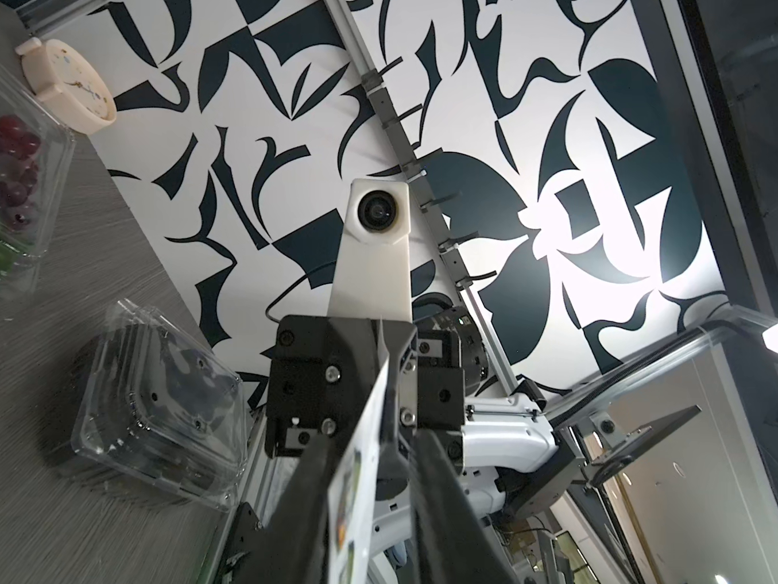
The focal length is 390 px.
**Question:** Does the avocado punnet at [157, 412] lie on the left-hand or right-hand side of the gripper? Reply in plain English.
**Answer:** For alignment with the avocado punnet at [157, 412], the direction of travel is left.

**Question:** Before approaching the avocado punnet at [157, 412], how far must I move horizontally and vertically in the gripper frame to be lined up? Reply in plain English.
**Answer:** The in-plane displacement from the gripper axis to the avocado punnet at [157, 412] amounts to 19.2 cm to the left and 20.5 cm down.

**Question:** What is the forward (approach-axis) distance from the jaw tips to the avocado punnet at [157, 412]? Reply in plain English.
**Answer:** Measured along the approach axis, the fingertips are short of the avocado punnet at [157, 412] by 18.5 cm.

